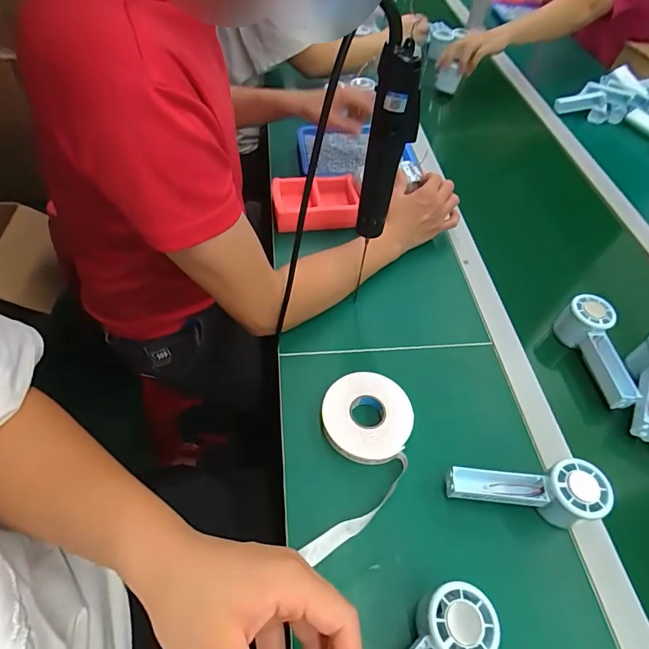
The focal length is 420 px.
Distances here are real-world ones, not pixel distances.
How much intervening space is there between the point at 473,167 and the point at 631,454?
1.26m

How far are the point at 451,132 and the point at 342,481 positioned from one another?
1.21m

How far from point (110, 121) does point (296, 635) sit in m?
0.41

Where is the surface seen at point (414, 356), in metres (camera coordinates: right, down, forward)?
(0.123, 0.044, 0.571)

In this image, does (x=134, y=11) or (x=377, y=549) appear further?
(x=377, y=549)

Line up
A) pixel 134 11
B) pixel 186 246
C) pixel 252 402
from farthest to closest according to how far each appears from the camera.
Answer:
pixel 252 402 > pixel 186 246 > pixel 134 11

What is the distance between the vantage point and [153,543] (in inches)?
10.76

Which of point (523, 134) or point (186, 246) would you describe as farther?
point (523, 134)

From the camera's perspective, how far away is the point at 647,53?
1.25 metres

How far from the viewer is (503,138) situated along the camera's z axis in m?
1.35

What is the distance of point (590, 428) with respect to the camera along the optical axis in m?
0.59

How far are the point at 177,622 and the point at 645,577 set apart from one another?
0.75 metres

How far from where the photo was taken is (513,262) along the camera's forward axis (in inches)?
80.98

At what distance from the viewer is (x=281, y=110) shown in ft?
2.60

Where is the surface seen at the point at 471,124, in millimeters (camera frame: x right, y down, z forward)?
(441, -598, 1253)

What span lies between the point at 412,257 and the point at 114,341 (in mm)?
515

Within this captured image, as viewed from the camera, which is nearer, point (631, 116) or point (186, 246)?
point (186, 246)

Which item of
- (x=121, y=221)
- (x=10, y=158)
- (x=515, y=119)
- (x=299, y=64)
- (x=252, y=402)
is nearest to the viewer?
(x=121, y=221)

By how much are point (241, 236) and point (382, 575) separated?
0.37 m

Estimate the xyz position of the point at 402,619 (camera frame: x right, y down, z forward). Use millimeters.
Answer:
(72, 274, 388)

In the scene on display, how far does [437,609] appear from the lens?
1.140 feet

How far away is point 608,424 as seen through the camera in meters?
0.57

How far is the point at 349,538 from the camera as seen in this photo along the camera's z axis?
1.397 ft
